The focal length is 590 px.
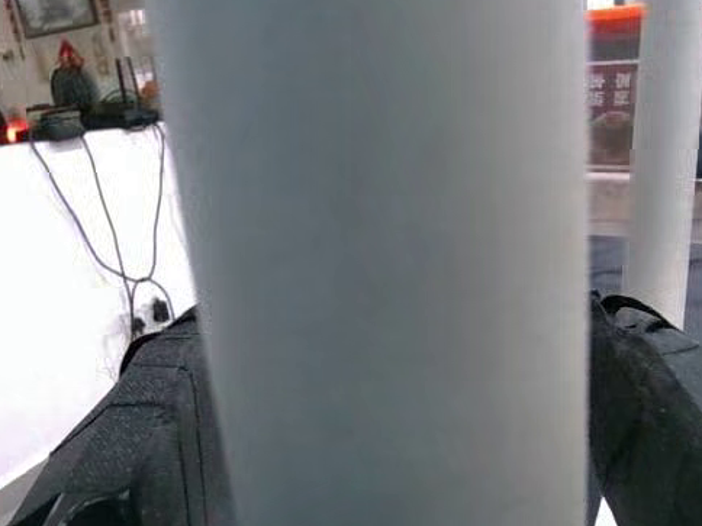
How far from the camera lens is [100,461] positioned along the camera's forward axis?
0.062 meters

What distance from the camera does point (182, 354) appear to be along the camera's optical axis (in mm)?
77

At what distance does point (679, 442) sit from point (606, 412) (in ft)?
0.043

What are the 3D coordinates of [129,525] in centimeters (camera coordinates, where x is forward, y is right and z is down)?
(6.2, -2.3, 2.8)

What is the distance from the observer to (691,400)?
0.221ft

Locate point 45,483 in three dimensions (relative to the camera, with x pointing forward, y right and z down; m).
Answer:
(0.060, -0.032, 0.023)

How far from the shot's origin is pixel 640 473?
2.88 inches

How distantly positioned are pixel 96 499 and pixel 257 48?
0.155 ft

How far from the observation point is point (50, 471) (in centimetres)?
6.1

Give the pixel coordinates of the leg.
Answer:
(379, 249)

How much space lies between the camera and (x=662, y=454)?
0.069m

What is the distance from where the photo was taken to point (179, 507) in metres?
0.068

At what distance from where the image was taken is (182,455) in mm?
69
